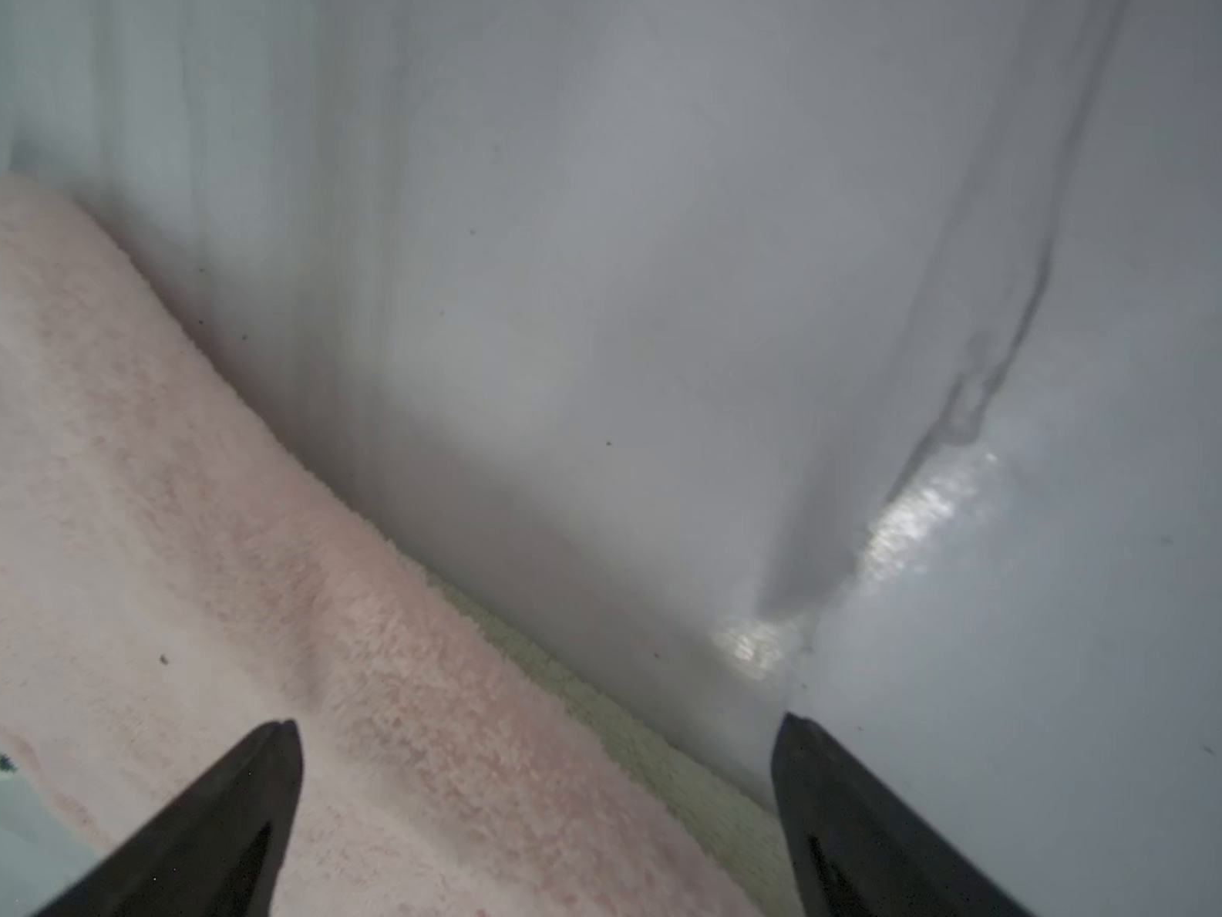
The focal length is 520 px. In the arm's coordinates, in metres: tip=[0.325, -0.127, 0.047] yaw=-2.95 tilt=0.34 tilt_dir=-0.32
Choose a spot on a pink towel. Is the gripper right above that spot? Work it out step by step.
Pink towel: pixel (106, 571)
Where the gripper would land: (586, 639)
Error right in the image ≈ -0.114 m
Error up in the image ≈ 0.012 m
Image right, in the arm's axes = (cos(yaw), sin(yaw)) = (cos(-2.95), sin(-2.95)) = (-0.982, -0.190)
Image up, in the arm's axes = (-sin(yaw), cos(yaw)) = (0.190, -0.982)
Move = error right × image right + error up × image up = -0.114 × (-0.982, -0.190) + 0.012 × (0.190, -0.982) = (0.114, 0.010) m
New position = tip + move = (0.325, -0.127) + (0.114, 0.010) = (0.439, -0.117) m
Length of the move = √(0.114² + 0.010²) = 0.114 m
Lined up (within 0.02 m)? 0.114 ≥ 0.02, so no
